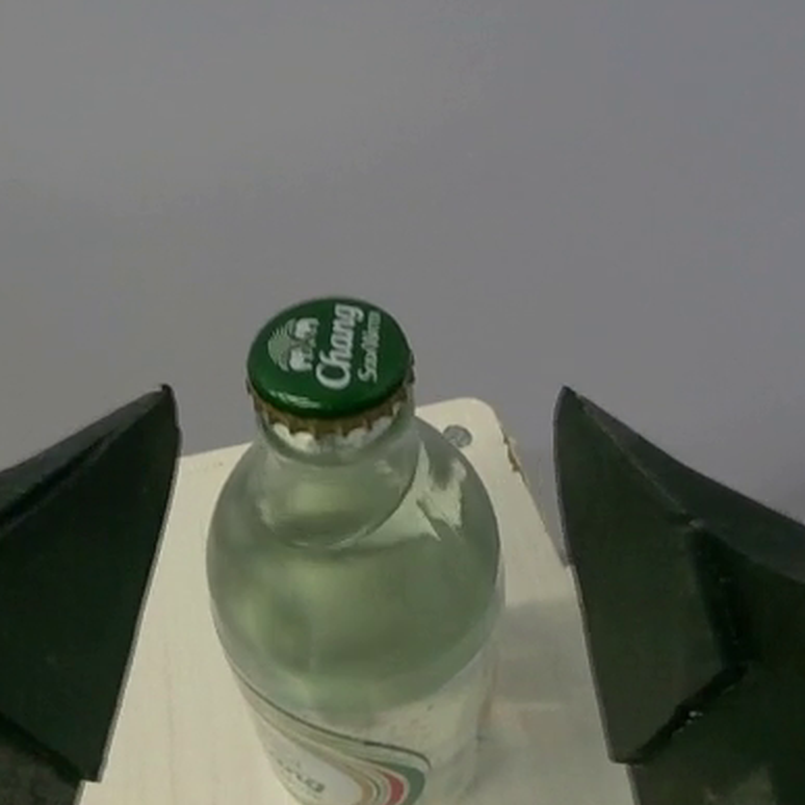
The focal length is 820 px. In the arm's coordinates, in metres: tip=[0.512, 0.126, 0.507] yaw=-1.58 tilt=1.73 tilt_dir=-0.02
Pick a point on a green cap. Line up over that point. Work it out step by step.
Green cap: at (329, 358)
Spot straight below the gripper: (362, 413)
Error right in the image ~ -0.003 m
Error up in the image ~ -0.007 m, after correcting for the viewing angle (in raw pixels, the point is above the landing spot)
Image right, in the arm's axes = (cos(yaw), sin(yaw)) = (cos(-1.58), sin(-1.58)) = (-0.009, -1.000)
Image up, in the arm's axes = (-sin(yaw), cos(yaw)) = (1.000, -0.009)
Move = error right * image right + error up * image up = -0.003 * (-0.009, -1.000) + (-0.007) * (1.000, -0.009) = (-0.007, 0.003) m
Target = tip + move = (0.512, 0.126) + (-0.007, 0.003) = (0.505, 0.129) m
Length of the move = sqrt((-0.007)**2 + 0.003**2) = 0.008 m
Lined up before moving (within 0.02 m)? 0.008 < 0.02, so yes
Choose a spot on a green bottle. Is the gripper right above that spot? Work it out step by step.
Green bottle: at (354, 533)
Spot straight below the gripper: (362, 413)
Error right in the image ~ -0.002 m
Error up in the image ~ -0.016 m
Image right, in the arm's axes = (cos(yaw), sin(yaw)) = (cos(-1.58), sin(-1.58)) = (-0.009, -1.000)
Image up, in the arm's axes = (-sin(yaw), cos(yaw)) = (1.000, -0.009)
Move = error right * image right + error up * image up = -0.002 * (-0.009, -1.000) + (-0.016) * (1.000, -0.009) = (-0.016, 0.002) m
Target = tip + move = (0.512, 0.126) + (-0.016, 0.002) = (0.496, 0.128) m
Length of the move = sqrt((-0.016)**2 + 0.002**2) = 0.016 m
Lined up (within 0.02 m)? 0.016 < 0.02, so yes
